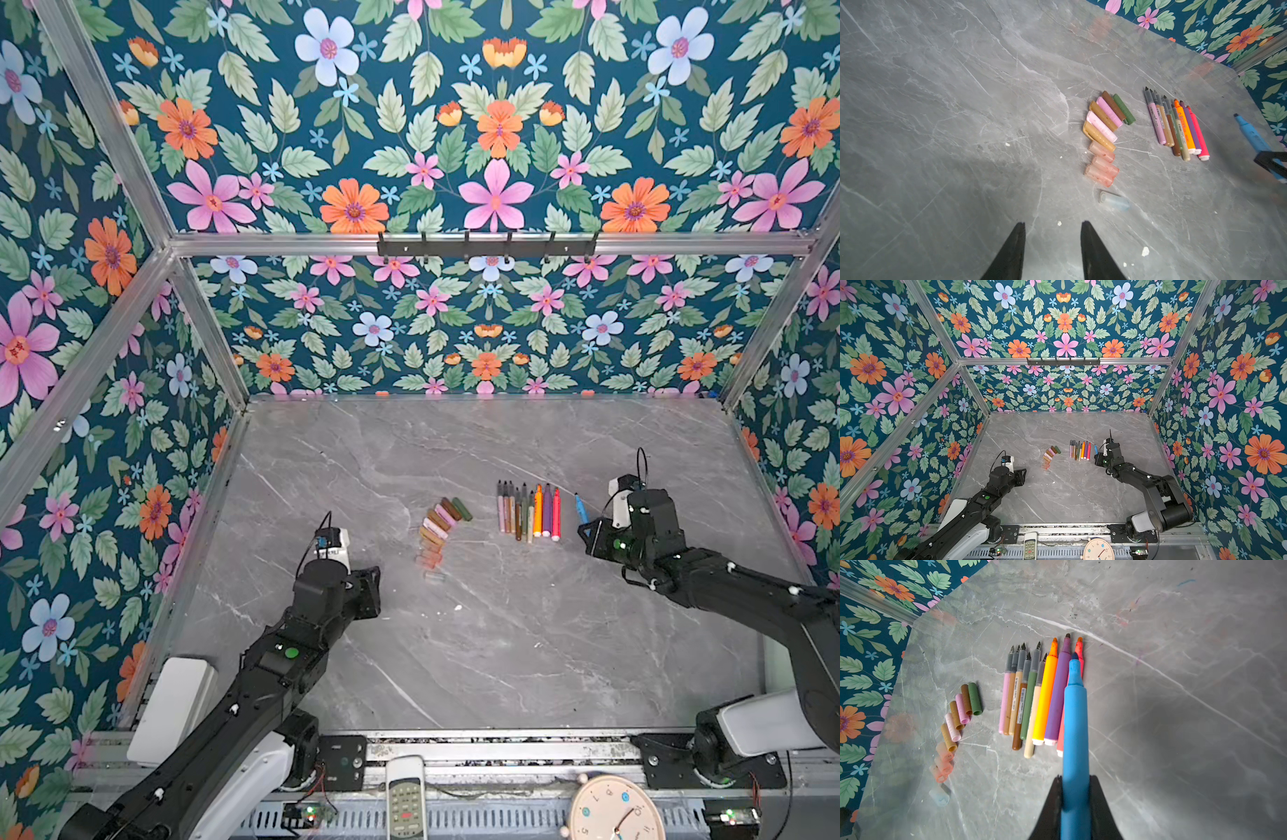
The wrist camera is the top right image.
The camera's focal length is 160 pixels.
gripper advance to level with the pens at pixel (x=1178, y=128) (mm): 223
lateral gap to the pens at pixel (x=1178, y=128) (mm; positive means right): 251
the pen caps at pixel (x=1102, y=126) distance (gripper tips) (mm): 178
